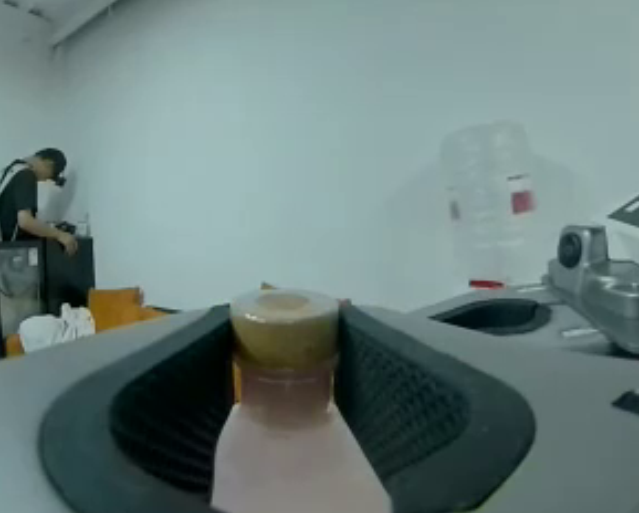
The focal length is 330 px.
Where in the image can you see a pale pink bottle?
(292, 498)

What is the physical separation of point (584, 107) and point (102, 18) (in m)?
3.305

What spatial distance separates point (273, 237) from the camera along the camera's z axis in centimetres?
160.1

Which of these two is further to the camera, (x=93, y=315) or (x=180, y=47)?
(x=93, y=315)

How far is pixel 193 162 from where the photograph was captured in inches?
68.12

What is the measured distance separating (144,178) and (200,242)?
0.616m

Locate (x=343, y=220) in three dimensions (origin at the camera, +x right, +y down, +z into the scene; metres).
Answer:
(0.106, -0.154, 1.456)

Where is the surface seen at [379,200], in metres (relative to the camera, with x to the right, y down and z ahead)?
(0.250, -0.227, 1.382)

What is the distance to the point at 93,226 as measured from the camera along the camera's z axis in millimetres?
2188

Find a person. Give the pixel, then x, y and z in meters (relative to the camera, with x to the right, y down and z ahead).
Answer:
(21,202), at (-1.889, -0.225, 1.652)

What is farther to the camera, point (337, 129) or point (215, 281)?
point (215, 281)

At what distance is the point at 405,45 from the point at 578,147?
79.6 cm

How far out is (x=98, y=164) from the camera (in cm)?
210.1

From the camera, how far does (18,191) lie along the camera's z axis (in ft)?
5.375

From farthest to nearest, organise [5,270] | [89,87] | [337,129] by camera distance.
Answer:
1. [89,87]
2. [5,270]
3. [337,129]

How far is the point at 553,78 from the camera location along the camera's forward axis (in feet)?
3.395

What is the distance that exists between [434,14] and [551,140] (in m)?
0.699

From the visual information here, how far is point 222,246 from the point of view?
1728 millimetres

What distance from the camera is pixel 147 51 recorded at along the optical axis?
1780 millimetres
